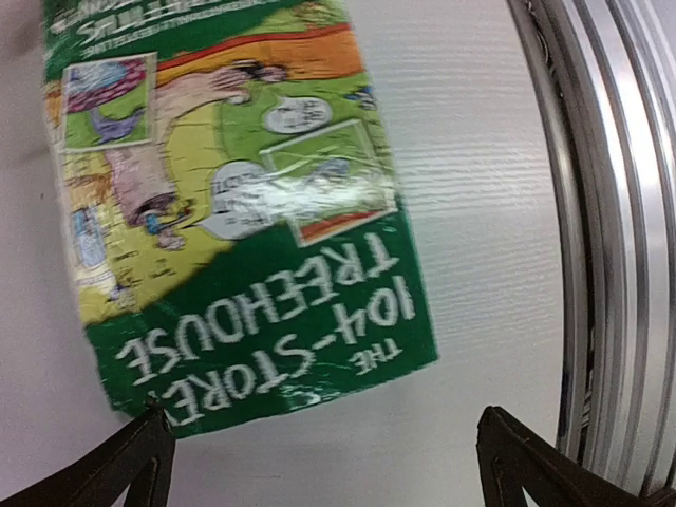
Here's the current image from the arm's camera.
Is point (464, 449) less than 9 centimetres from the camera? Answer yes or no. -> no
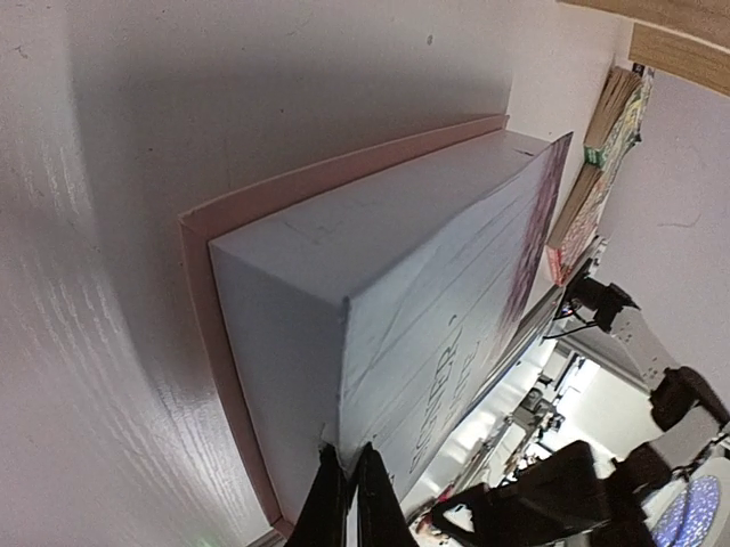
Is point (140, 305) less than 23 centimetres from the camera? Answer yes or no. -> yes
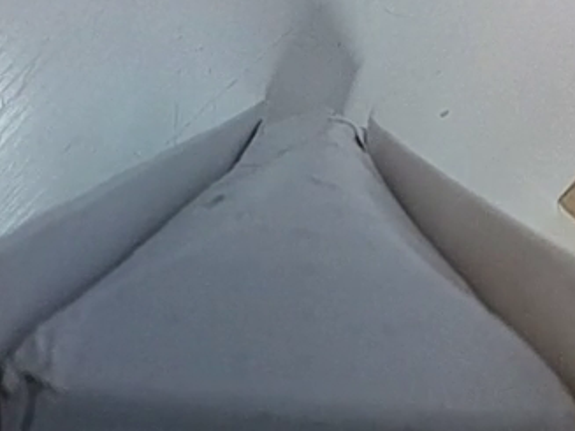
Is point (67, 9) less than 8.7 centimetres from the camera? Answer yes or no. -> no
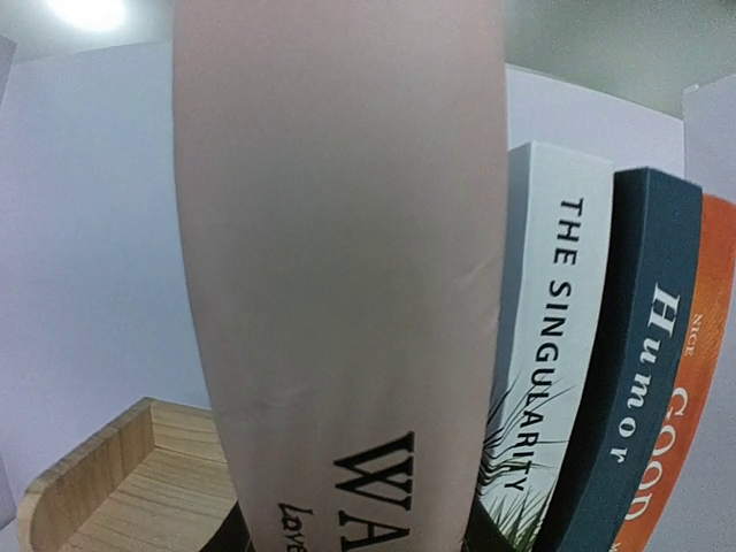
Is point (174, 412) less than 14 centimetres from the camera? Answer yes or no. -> no
